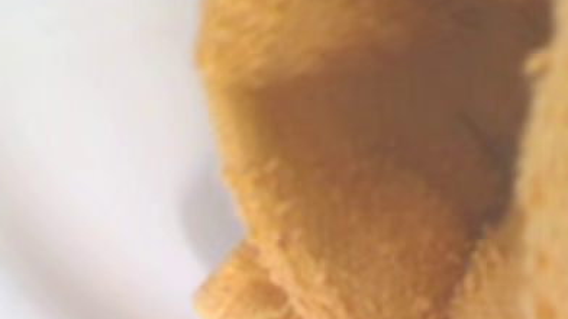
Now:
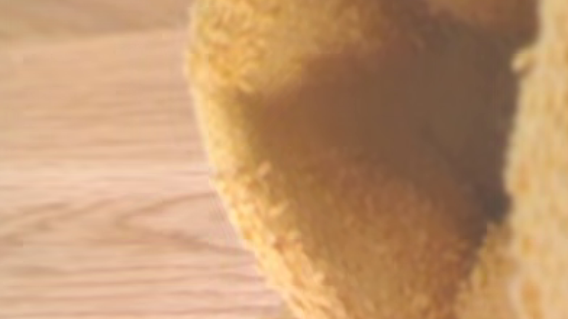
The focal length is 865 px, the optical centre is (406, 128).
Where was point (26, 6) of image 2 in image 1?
out of view
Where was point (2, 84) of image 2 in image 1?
out of view
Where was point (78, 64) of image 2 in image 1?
out of view
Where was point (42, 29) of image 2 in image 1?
out of view
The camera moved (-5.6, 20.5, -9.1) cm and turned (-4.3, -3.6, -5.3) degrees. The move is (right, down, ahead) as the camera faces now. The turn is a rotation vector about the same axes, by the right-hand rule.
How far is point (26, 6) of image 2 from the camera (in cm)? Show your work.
Match in image 1: out of view, so can't triangulate
Depth ≈ 25.6 cm
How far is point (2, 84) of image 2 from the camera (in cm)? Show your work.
Match in image 1: out of view, so can't triangulate
Depth ≈ 25.5 cm
